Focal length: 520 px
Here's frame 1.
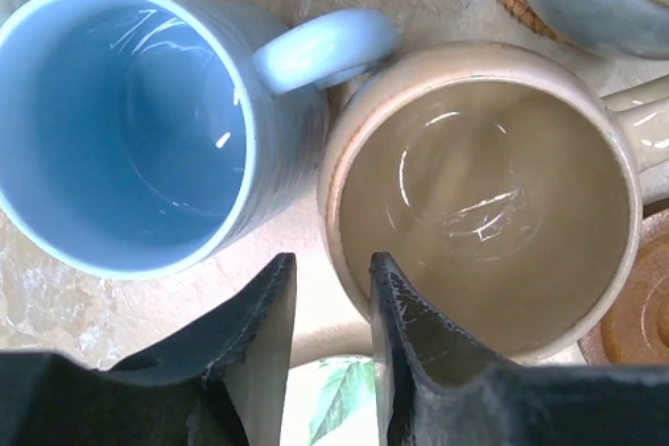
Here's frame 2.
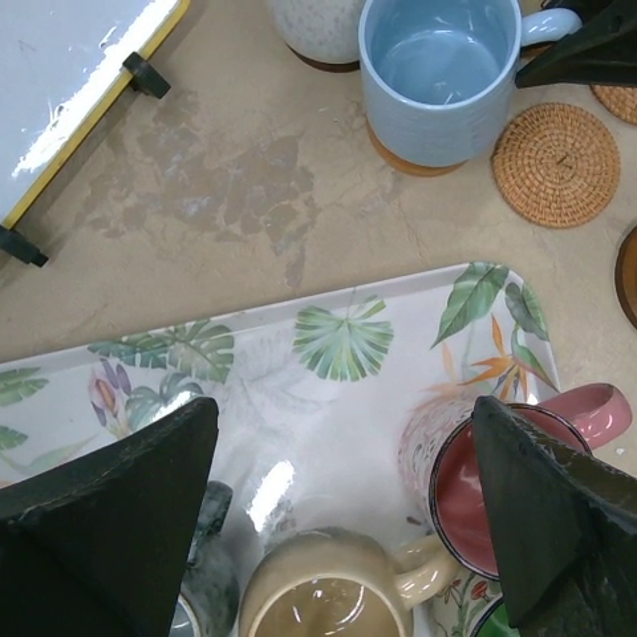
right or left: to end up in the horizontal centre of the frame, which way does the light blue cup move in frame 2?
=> left
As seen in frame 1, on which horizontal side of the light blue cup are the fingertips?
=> right
